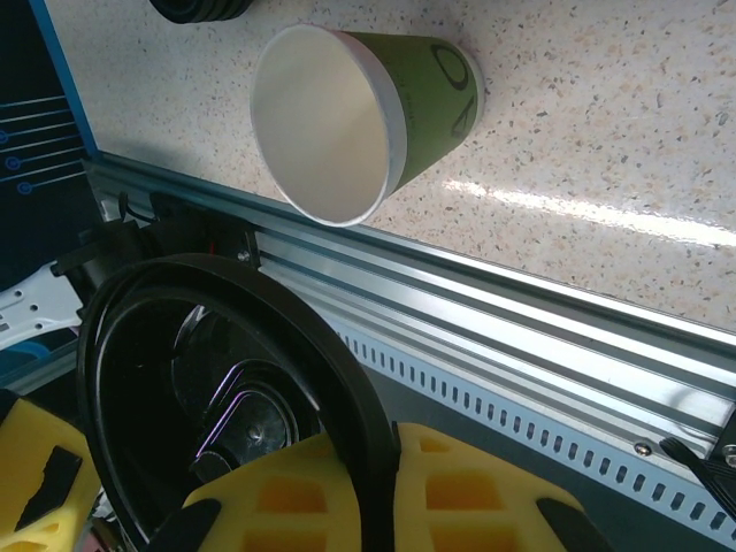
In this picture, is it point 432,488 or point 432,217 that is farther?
point 432,217

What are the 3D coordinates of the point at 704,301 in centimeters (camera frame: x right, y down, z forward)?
(17.4, 1.1, 23.2)

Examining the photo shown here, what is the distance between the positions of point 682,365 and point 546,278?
88mm

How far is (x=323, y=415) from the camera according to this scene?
70 millimetres

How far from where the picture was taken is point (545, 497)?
0.206ft

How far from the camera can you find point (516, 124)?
253 millimetres

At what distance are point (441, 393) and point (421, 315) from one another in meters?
0.08

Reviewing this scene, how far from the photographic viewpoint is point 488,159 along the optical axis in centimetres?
27.3

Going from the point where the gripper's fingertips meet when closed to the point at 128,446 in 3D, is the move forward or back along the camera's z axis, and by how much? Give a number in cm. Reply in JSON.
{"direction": "forward", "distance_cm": 2.2}

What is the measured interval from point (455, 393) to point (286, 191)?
0.24 meters

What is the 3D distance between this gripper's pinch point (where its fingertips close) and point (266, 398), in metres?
0.03

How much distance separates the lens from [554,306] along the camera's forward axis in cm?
28.8

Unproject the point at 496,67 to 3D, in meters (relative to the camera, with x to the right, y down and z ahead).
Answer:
(0.070, -0.118, 0.246)

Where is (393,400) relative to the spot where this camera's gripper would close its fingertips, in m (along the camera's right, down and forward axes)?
(0.023, 0.085, 0.354)

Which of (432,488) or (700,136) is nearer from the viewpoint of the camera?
(432,488)

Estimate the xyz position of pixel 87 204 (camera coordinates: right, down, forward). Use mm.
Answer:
(-454, -123, 719)

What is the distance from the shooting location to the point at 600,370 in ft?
0.94

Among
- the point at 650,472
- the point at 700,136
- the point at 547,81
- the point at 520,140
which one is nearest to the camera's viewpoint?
the point at 700,136

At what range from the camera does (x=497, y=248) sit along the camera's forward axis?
0.974ft

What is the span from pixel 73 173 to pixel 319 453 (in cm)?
78.7

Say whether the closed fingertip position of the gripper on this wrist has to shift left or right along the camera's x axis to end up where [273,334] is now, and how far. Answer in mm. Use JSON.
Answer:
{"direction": "left", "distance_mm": 17}

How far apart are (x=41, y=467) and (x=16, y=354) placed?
2.320 ft

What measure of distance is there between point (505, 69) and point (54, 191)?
704mm

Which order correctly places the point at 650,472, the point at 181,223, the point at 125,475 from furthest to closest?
the point at 181,223 > the point at 650,472 > the point at 125,475

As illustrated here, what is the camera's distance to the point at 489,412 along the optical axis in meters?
0.37

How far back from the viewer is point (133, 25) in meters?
0.45
